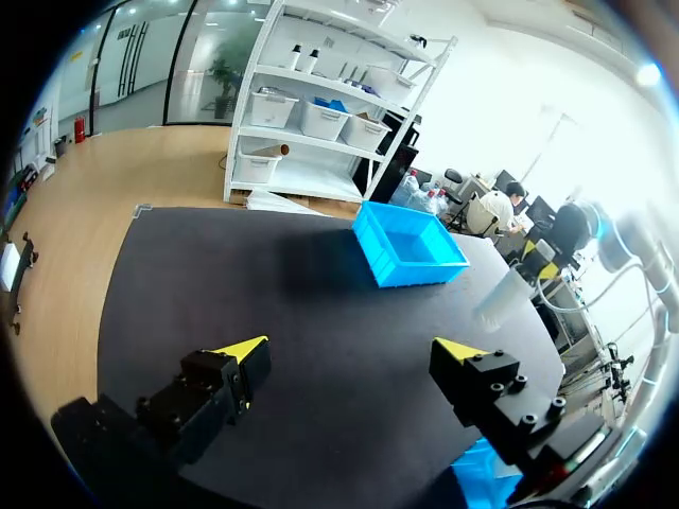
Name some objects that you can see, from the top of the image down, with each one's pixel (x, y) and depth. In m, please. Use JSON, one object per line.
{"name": "white storage bin", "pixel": [393, 87], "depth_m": 1.125}
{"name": "white metal shelf", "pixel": [359, 93], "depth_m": 1.119}
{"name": "white storage bin", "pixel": [274, 110], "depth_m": 1.075}
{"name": "white storage bin", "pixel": [317, 121], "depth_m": 1.186}
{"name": "white storage bin", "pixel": [361, 133], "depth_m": 1.328}
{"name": "white metal shelf", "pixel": [291, 134], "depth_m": 1.187}
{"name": "cardboard tube", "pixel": [281, 150], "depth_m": 1.291}
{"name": "white storage bin", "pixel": [254, 169], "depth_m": 1.306}
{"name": "white metal shelf", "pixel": [291, 176], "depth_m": 1.598}
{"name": "computer monitor", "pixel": [504, 177], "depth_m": 2.176}
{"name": "clear plastic bottle", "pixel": [408, 185], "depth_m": 1.924}
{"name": "clear plastic bottle", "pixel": [419, 200], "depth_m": 1.795}
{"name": "blue plastic bin", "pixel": [401, 246], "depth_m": 0.509}

